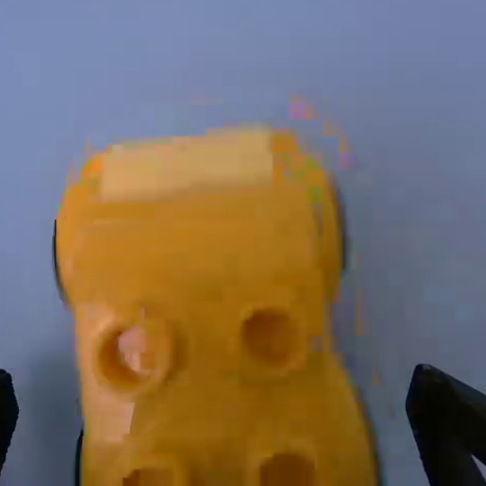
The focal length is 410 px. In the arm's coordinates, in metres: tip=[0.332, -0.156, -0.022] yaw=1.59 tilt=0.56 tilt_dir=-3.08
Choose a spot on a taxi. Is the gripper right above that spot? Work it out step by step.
Taxi: pixel (200, 298)
Where the gripper would land: (210, 390)
Error right in the image ≈ 0.000 m
Error up in the image ≈ 0.022 m
Image right, in the arm's axes = (cos(yaw), sin(yaw)) = (cos(1.59), sin(1.59)) = (-0.019, 1.000)
Image up, in the arm's axes = (-sin(yaw), cos(yaw)) = (-1.000, -0.019)
Move = error right * image right + error up * image up = 0.000 * (-0.019, 1.000) + 0.022 * (-1.000, -0.019) = (-0.022, 0.000) m
New position = tip + move = (0.332, -0.156) + (-0.022, 0.000) = (0.310, -0.156) m
Distance to move = sqrt((-0.022)^2 + 0.000^2) = 0.022 m
Lined up (within 0.02 m)? 0.022 >= 0.02, so no
